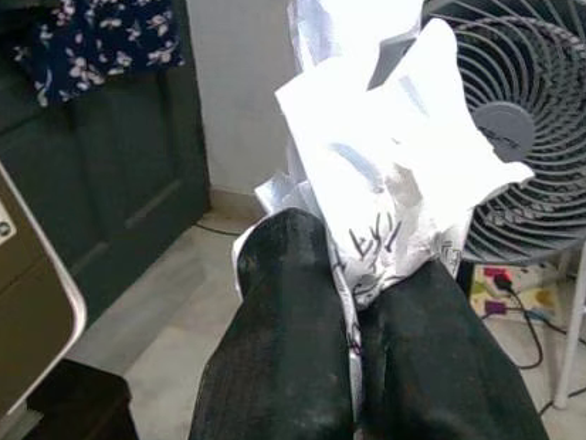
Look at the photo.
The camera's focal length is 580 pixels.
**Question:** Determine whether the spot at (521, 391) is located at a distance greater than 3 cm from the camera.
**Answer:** yes

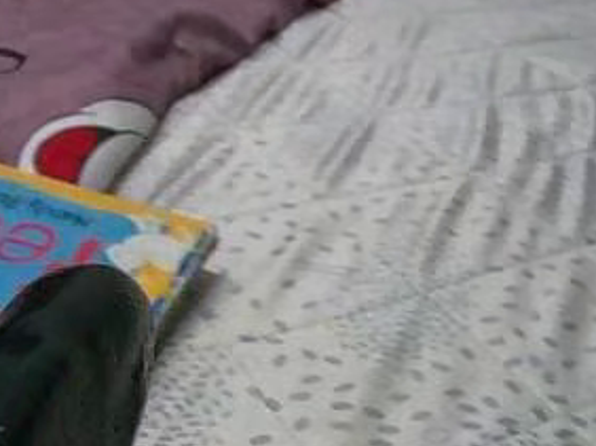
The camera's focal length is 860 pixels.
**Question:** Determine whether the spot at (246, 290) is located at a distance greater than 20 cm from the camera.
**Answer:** yes

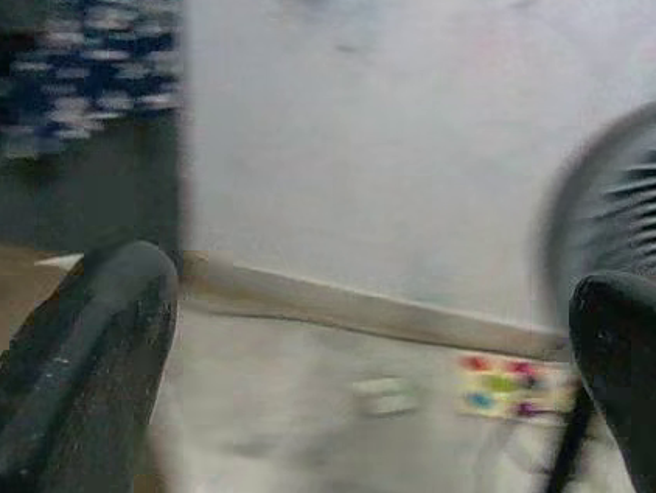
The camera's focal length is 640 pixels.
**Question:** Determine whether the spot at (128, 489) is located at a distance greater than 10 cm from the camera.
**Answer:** no

